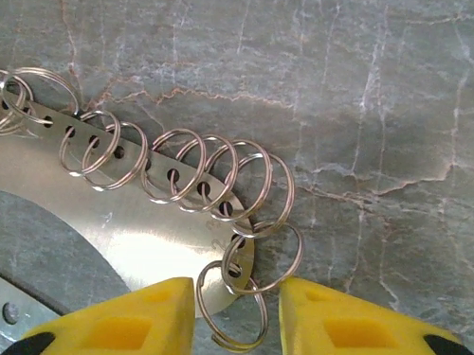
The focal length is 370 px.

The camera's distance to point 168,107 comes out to 11.1 cm.
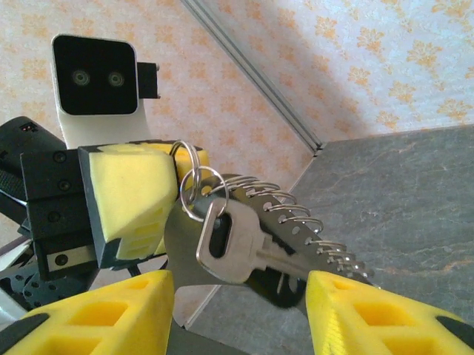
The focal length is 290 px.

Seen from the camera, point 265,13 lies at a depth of 65.1 cm.
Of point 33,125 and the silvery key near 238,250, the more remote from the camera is point 33,125.
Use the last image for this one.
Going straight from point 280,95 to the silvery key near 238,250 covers 79.9 cm.
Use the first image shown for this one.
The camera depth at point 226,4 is 10.4 cm.
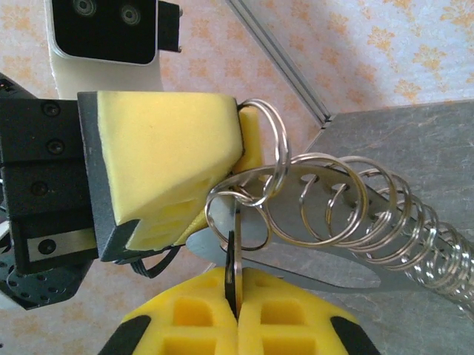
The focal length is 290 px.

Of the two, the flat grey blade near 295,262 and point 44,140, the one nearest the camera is point 44,140.
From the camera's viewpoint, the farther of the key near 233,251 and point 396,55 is point 396,55.
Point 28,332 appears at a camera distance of 65.2 cm.
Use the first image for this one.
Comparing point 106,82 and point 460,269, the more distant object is point 106,82.
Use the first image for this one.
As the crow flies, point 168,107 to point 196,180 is 2.5 cm.
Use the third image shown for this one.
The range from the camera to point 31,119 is 10.6 cm.
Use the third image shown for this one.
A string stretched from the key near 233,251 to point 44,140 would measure 8.4 cm.
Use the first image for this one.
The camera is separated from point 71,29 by 12.1 cm.
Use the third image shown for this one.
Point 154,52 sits 13.9 cm from the camera.
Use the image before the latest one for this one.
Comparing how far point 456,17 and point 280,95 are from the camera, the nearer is point 456,17.
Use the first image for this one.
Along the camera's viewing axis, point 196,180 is 10.4 cm out.
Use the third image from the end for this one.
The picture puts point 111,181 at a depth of 11.7 cm.
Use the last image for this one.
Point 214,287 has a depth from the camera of 7.8 cm.
